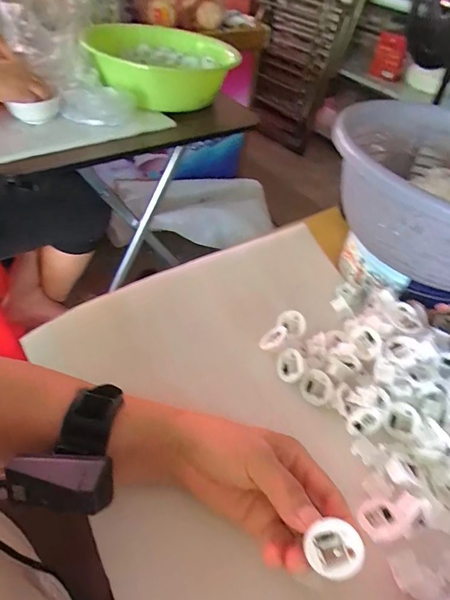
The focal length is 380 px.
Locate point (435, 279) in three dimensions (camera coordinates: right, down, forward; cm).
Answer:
(21.0, -2.0, 38.4)

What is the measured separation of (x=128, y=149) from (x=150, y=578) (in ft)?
2.387

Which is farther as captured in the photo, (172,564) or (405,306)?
(405,306)

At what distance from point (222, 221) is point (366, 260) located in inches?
43.23

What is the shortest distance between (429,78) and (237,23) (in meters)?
1.299

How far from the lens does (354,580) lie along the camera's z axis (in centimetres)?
26.9

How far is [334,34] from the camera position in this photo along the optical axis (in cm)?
191.9

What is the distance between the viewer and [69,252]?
98.8 centimetres

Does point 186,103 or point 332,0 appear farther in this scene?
point 332,0

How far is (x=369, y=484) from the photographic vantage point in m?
0.326

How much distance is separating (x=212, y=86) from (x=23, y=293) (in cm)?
72.2

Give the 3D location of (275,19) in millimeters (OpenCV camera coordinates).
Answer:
(295, -1643, 2252)

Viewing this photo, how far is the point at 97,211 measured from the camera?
0.930m

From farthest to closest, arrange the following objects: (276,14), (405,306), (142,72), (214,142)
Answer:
(276,14)
(214,142)
(142,72)
(405,306)

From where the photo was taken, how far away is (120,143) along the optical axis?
768mm

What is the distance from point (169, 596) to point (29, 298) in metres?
0.972

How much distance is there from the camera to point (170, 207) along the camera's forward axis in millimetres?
1497

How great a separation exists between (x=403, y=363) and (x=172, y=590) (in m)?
0.269

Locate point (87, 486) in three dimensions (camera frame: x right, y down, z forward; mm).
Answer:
(-89, 120, 248)

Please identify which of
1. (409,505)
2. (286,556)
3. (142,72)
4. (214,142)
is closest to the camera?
(286,556)

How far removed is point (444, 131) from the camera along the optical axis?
1.582 feet

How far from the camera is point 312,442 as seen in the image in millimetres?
365

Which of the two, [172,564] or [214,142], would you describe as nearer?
[172,564]
